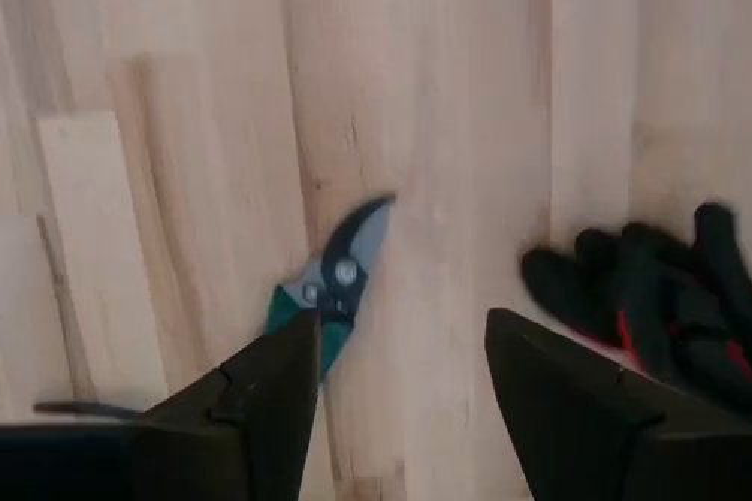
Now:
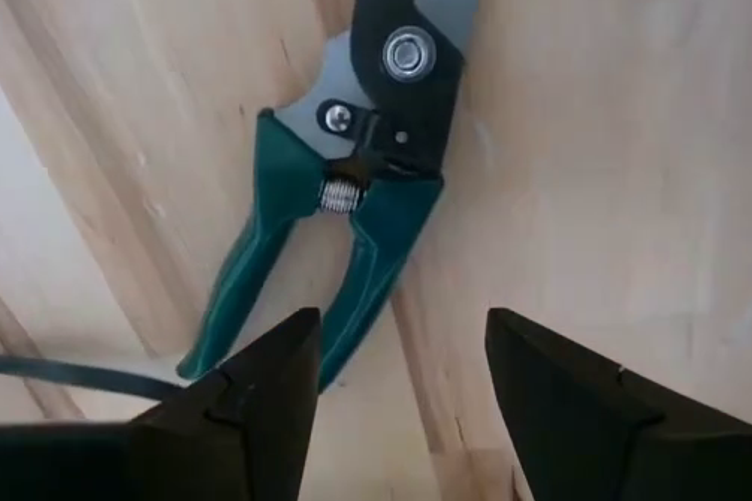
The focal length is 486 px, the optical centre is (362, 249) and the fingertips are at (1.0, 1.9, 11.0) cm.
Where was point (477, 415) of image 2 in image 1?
[363, 451]
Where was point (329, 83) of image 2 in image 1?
[309, 278]
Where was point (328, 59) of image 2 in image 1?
[310, 267]
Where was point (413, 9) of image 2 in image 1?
[349, 254]
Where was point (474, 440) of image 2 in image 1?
[359, 470]
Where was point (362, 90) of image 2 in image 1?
[324, 284]
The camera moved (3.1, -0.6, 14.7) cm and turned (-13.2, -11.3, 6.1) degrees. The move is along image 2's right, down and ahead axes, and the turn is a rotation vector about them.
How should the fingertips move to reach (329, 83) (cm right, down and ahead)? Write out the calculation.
Match in image 1: (309, 278)
Lens distortion: small
Corrected for the turn = (309, 278) rotated by (13.2, 11.3, -6.1) degrees = (403, 165)
Shift in y = 165 - 83 = 82 px
Pixels from centre = 165 - 249 = -84 px
Depth = (focal length * move down - pixels from centre * move ahead) / shift = (486 * (-0.6) - (-84) * 14.7) / 82 = (-291.6 - (-1234.8)) / 82 = 943.2 / 82 = 11.5 cm
Right of the camera = (x - centre x) * depth / focal length = (329 - 362) * 11.5 / 486 = -0.8 cm
Down from the camera = (y - centre y) * depth / focal length = (83 - 249) * 11.5 / 486 = -3.9 cm
Offset = (right, down, depth) - fingertips = (-0.8, -3.9, 11.5) - (1.0, 1.9, 11.0) = (-1.8, -5.8, 0.5) cm
Between the fingers? no
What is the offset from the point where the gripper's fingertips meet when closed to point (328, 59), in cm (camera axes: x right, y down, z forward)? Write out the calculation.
Match in image 1: (310, 267)
Lens distortion: small
Corrected for the turn = (310, 267) rotated by (13.2, 11.3, -6.1) degrees = (403, 154)
Shift in y = 154 - 59 = 95 px
Pixels from centre = 154 - 249 = -95 px
Depth = (focal length * move down - pixels from centre * move ahead) / shift = (486 * (-0.6) - (-95) * 14.7) / 95 = (-291.6 - (-1396.5)) / 95 = 1104.9 / 95 = 11.6 cm
Right of the camera = (x - centre x) * depth / focal length = (328 - 362) * 11.6 / 486 = -0.8 cm
Down from the camera = (y - centre y) * depth / focal length = (59 - 249) * 11.6 / 486 = -4.5 cm
Offset = (right, down, depth) - fingertips = (-0.8, -4.5, 11.6) - (1.0, 1.9, 11.0) = (-1.8, -6.4, 0.6) cm
Between the fingers? no
